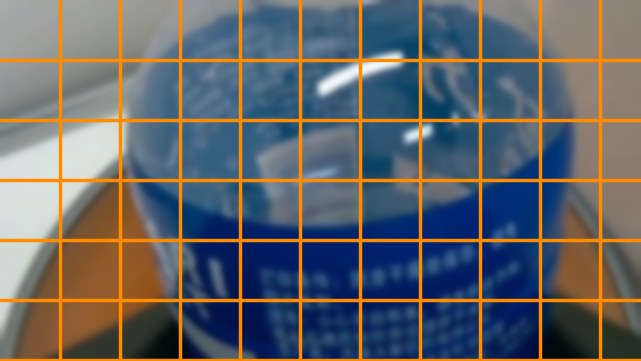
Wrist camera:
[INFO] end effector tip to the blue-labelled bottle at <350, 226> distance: 0.07 m
